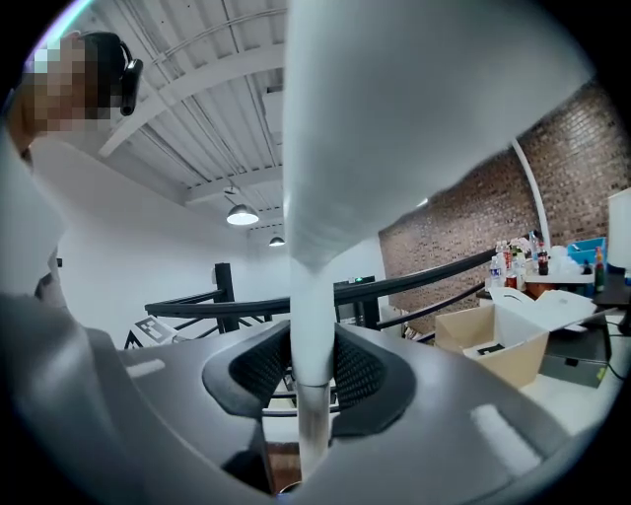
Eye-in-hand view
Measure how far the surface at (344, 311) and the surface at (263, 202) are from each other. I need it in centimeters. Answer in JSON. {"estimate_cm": 528.7}
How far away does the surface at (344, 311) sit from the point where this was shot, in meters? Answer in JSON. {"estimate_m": 6.086}
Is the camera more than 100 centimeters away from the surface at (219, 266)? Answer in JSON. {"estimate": true}
